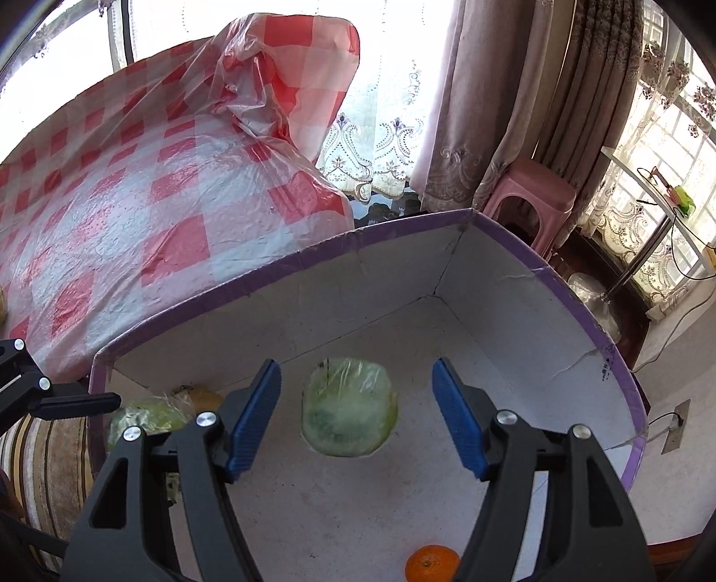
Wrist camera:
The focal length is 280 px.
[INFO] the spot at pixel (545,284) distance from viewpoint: 0.18 m
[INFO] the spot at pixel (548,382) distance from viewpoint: 0.19 m
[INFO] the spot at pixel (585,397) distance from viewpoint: 0.16 m
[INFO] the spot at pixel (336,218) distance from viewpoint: 0.19 m
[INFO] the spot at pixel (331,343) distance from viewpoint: 0.25 m
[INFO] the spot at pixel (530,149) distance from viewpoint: 0.99 m
